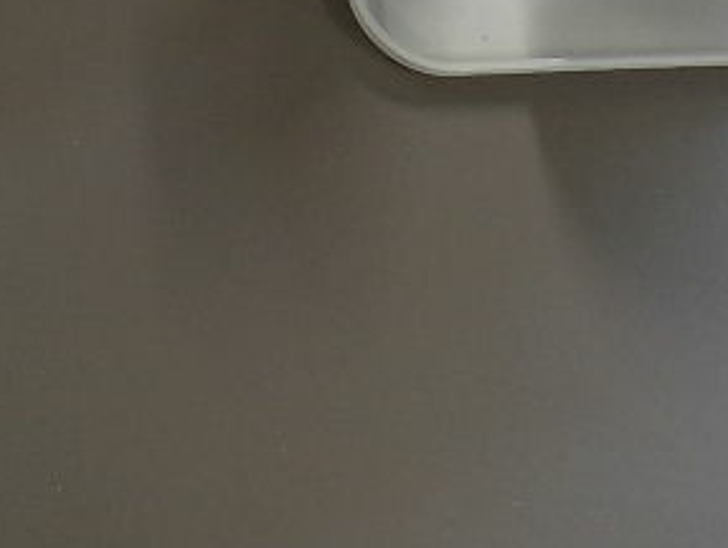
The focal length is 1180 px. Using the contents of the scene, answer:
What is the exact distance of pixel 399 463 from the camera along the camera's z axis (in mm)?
374

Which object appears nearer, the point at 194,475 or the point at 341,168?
the point at 194,475

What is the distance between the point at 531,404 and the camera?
0.392 metres

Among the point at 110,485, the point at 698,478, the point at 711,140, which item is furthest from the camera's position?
the point at 711,140

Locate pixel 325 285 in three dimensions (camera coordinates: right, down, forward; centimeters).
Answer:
(-1.2, 0.4, 37.9)

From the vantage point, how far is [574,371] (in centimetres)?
40.0

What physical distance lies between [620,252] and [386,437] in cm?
10.8

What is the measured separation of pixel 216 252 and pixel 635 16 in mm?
177

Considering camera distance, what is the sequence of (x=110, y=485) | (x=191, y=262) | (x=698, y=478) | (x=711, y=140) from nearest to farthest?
(x=110, y=485) → (x=191, y=262) → (x=698, y=478) → (x=711, y=140)

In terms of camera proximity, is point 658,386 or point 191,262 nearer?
point 191,262

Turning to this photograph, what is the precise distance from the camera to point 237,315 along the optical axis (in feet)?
1.208

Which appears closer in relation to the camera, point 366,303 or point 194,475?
point 194,475

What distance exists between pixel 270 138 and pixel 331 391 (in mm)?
85

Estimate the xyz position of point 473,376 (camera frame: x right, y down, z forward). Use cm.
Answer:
(3.6, 3.4, 38.8)

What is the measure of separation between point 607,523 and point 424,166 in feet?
0.437

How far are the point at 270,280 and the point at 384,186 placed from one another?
0.051m

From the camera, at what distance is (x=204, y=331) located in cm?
36.4

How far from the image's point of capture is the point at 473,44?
411mm

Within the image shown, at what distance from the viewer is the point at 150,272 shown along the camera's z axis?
14.29 inches

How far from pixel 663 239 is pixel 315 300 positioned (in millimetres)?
129

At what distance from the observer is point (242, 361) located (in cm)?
36.6

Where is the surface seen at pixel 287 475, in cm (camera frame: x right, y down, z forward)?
(-2.4, 6.3, 36.3)

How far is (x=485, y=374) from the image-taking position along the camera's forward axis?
1.279 feet
